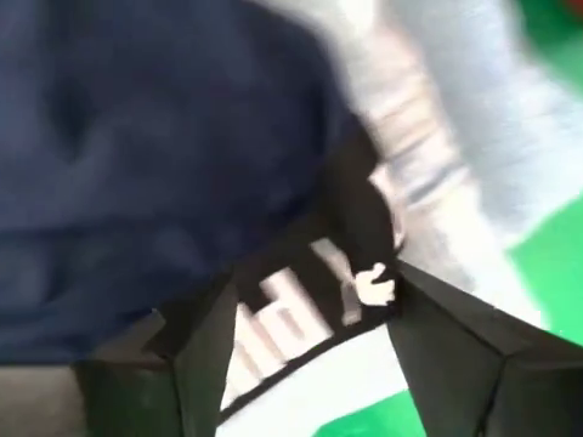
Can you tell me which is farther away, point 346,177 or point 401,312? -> Point 346,177
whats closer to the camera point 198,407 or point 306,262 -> Point 198,407
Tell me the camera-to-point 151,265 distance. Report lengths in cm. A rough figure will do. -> Approx. 15 cm
